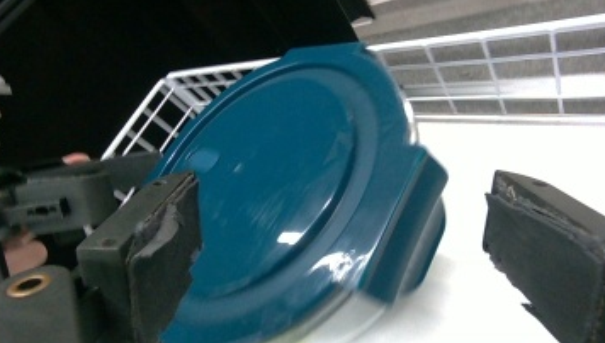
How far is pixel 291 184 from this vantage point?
0.455 ft

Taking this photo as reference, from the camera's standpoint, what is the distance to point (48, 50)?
3.183ft

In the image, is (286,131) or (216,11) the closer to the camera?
(286,131)

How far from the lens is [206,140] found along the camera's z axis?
0.637ft

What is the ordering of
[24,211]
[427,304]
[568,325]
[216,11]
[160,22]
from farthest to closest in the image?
[216,11] > [160,22] > [24,211] > [427,304] > [568,325]

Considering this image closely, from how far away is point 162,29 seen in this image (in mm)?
1238

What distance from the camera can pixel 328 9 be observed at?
1.45 m

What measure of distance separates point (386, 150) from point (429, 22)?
1823mm

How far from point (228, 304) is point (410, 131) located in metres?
0.09

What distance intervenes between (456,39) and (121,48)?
1.20m

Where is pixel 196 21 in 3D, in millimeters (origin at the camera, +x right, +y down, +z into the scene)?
(-385, -547, 1343)

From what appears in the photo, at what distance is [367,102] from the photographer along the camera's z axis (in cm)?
13.9

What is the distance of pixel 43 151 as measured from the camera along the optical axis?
100.6 centimetres

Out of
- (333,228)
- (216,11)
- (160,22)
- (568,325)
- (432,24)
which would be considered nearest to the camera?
(568,325)

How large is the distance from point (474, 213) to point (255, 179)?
0.10 meters

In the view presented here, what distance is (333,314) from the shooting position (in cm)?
11.0

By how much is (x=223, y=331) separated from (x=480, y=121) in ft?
0.52

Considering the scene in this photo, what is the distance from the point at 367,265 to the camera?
104 mm

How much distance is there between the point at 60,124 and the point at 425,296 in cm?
114.6

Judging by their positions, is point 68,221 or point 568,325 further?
point 68,221

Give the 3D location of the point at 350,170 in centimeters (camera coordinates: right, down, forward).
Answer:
(1.7, 0.0, 12.6)

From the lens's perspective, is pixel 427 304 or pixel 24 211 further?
pixel 24 211

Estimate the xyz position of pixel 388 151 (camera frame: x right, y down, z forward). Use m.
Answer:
(0.028, -0.006, 0.121)
